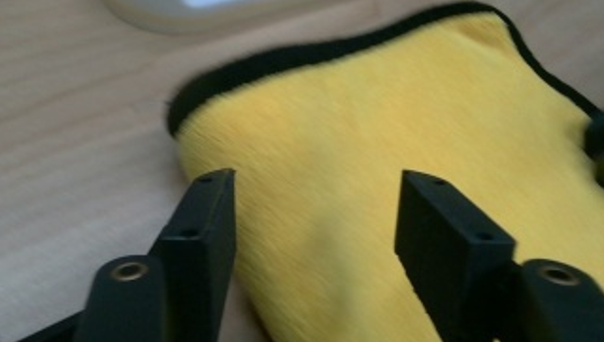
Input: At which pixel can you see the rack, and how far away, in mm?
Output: I don't see a rack.
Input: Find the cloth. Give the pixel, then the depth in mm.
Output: x=404, y=131, 169 mm
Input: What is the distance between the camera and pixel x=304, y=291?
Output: The picture puts pixel x=304, y=291 at a depth of 120 mm.
